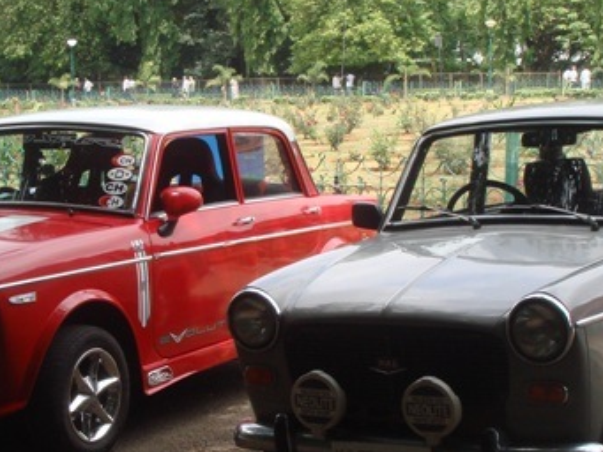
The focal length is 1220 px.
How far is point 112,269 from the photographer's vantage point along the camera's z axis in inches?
272

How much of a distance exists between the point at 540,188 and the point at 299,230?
9.07 ft

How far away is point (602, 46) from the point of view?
59.9 m

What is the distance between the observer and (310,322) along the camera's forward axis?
5.07m

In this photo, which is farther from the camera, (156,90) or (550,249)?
(156,90)

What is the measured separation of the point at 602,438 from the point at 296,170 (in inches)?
175

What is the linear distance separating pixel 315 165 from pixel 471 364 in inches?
772

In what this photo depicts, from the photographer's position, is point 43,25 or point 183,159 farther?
point 43,25

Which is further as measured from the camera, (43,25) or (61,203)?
(43,25)

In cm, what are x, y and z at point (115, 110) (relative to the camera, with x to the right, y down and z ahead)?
(-126, -79, 827)

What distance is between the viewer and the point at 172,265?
7.38 metres

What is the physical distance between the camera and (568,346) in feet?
15.0

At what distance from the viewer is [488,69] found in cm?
6225

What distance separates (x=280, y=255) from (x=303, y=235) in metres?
0.31

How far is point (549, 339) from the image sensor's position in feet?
15.1

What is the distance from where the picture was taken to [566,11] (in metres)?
65.3

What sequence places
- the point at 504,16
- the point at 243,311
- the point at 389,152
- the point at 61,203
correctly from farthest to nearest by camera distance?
the point at 504,16
the point at 389,152
the point at 61,203
the point at 243,311

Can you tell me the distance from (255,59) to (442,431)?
66296 millimetres

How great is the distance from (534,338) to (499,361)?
7.4 inches

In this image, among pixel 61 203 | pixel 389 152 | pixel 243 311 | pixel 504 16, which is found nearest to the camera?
pixel 243 311

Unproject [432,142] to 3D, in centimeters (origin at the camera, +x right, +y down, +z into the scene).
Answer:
(71, -45, 659)

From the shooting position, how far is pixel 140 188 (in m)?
7.39

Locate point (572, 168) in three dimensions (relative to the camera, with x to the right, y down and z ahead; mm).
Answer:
(1347, -286, 6071)
